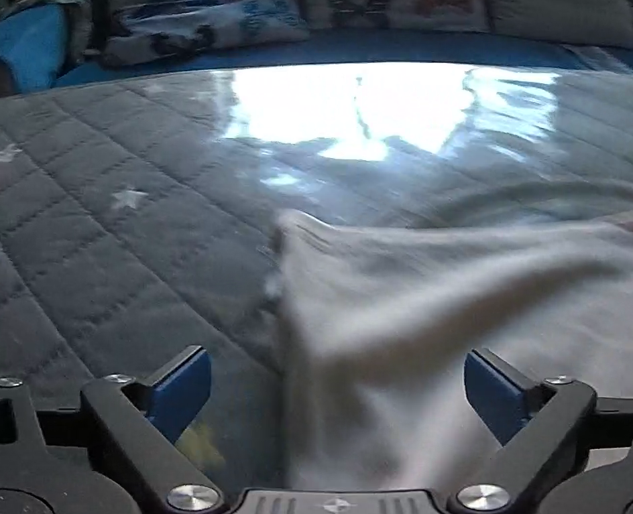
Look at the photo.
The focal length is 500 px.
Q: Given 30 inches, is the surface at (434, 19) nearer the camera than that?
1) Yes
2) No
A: 2) No
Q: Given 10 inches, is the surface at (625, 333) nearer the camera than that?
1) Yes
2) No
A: 1) Yes
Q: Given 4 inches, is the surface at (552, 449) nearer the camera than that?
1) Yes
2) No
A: 1) Yes
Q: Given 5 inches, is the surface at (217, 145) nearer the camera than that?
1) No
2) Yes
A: 1) No
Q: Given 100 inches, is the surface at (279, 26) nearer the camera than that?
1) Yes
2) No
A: 1) Yes
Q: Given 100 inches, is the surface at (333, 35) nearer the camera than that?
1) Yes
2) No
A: 1) Yes
